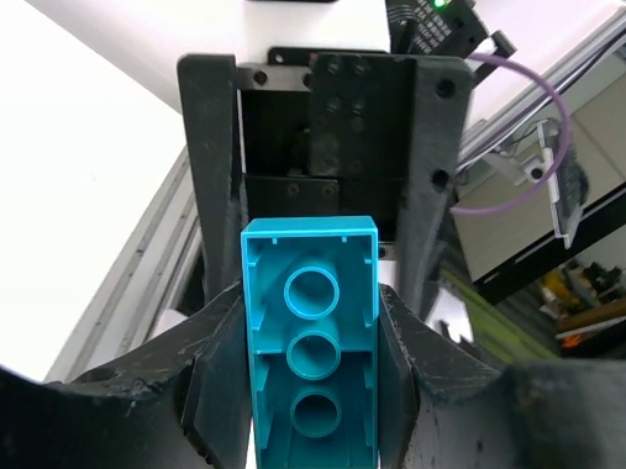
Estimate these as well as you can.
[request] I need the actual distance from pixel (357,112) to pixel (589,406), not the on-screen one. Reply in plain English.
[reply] Measured point to point, pixel (357,112) and pixel (589,406) are 16.7cm apart.
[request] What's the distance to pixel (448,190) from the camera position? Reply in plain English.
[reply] The camera depth at pixel (448,190) is 17.6cm.
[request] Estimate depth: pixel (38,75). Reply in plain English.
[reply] In camera coordinates, pixel (38,75) has a depth of 60.8cm.
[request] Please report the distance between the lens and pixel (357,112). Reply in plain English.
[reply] Seen from the camera, pixel (357,112) lies at a depth of 18.8cm.
